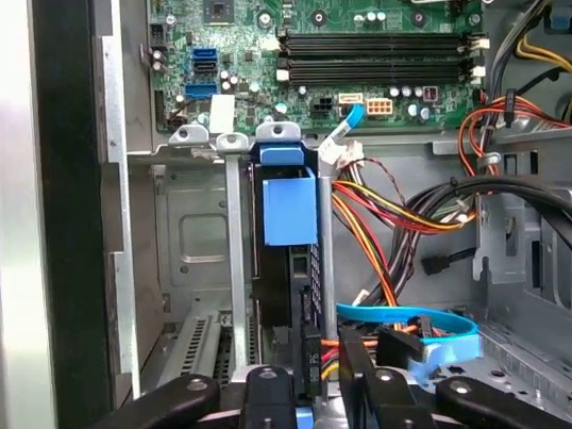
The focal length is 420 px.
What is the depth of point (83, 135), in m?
0.142
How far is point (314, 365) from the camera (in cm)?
16.2
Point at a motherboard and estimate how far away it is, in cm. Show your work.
Location: (289, 19)
Endpoints: (149, 28), (480, 28)
Apparent size = 480 − 149 = 331 px
Real size ≈ 24.1 cm
Distance from the camera = focal length × real size / apparent size = 420 × 24.1 / 331 = 30.6 cm
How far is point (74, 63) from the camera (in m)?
0.141
